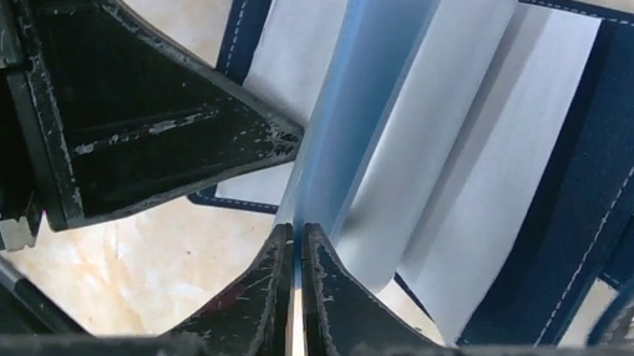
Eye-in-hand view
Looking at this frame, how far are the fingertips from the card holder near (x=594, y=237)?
77 mm
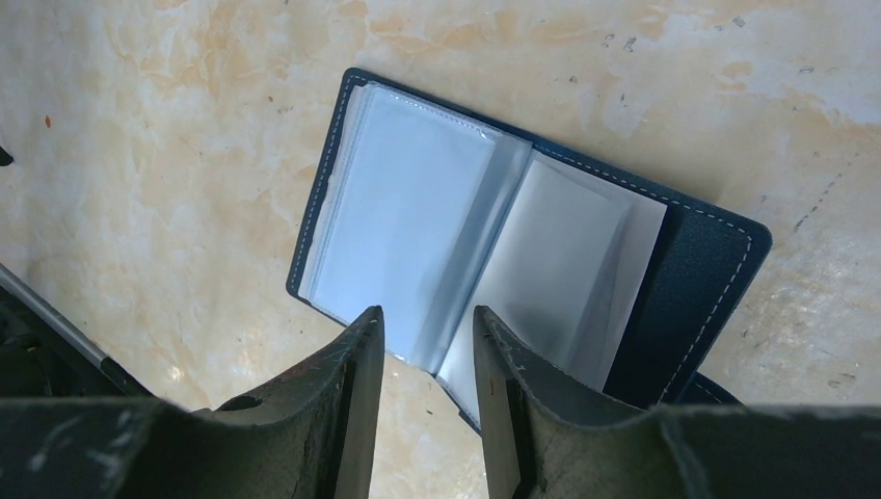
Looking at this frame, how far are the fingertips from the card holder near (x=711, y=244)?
84 mm
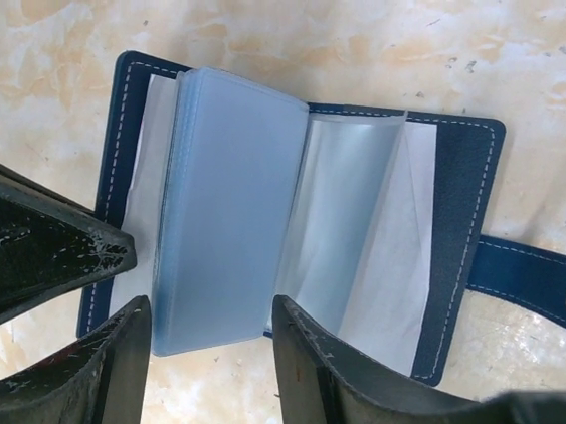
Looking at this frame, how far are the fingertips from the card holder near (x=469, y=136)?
111 mm
